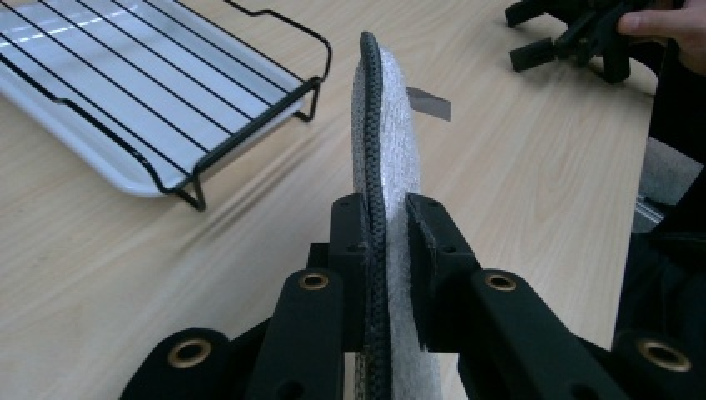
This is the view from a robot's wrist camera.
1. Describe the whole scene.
A black gripper holds a flat, grey fabric item with a dark stitched edge above a light wood table. A white tray with a black wire rack sits on the table to the left. At the upper right, a person's hand is holding a black device.
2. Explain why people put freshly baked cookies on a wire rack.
A wire rack lets air flow underneath the cookies so they cool evenly and don't go soggy.
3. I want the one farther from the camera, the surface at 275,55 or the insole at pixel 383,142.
The surface at 275,55
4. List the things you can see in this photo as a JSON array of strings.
["black gripper", "grey fabric item with a dark edge", "black wire rack", "white tray", "light wood table", "person's hand", "black device"]
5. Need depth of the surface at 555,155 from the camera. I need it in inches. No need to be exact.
Approximately 13 in
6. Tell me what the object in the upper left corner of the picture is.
It is a black wire rack sitting over a white tray.
